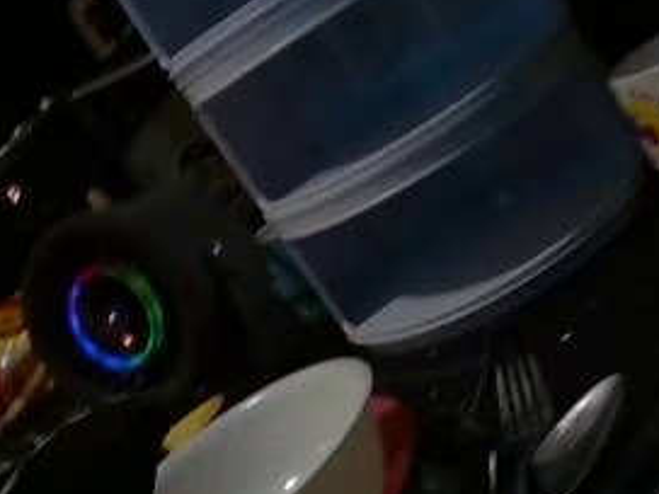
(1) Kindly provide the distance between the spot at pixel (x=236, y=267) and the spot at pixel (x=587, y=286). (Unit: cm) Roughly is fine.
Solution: My estimate is 25 cm.
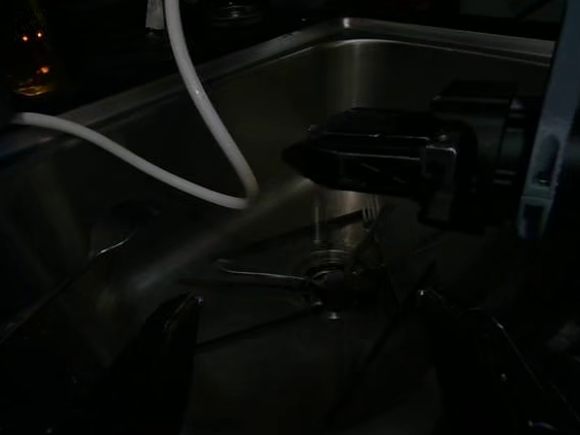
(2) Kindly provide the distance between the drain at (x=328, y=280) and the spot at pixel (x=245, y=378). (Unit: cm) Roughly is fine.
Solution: My estimate is 15 cm.
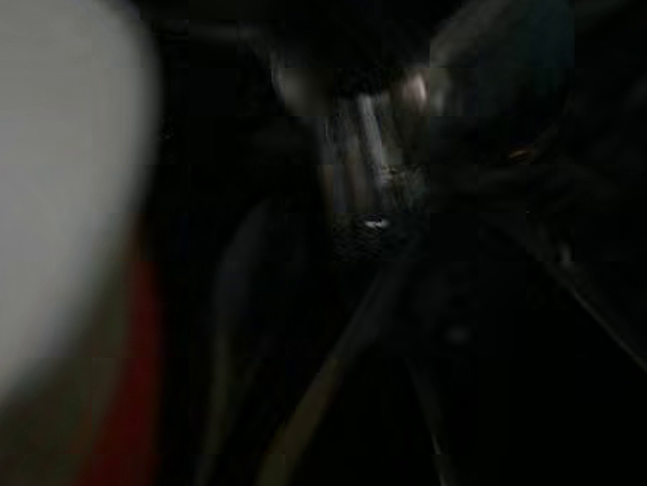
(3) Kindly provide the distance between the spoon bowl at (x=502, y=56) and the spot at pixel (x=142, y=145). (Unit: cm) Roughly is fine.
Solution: My estimate is 6 cm.
